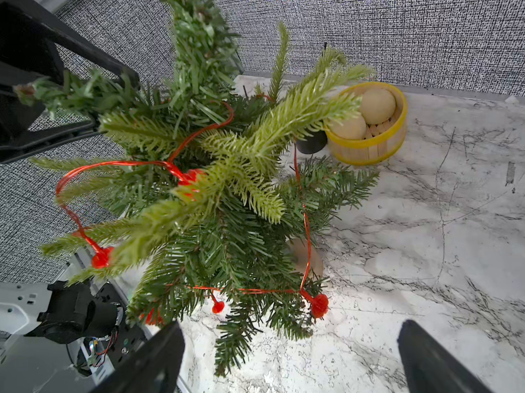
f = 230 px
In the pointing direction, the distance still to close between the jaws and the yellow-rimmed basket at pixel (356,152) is 39.6 cm.
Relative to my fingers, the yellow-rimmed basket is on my right.
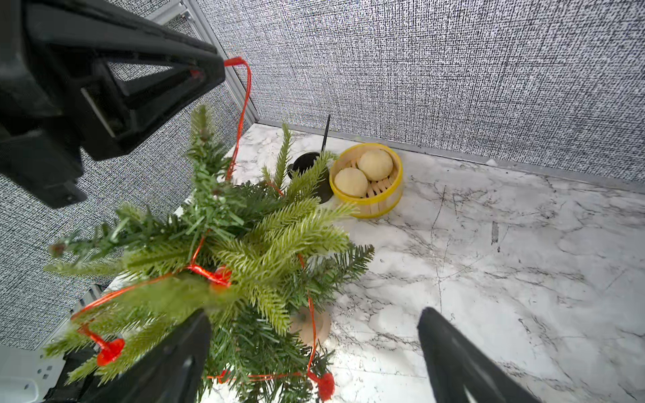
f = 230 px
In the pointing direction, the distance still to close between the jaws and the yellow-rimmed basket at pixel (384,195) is 35.2 cm.
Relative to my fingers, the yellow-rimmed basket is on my right.
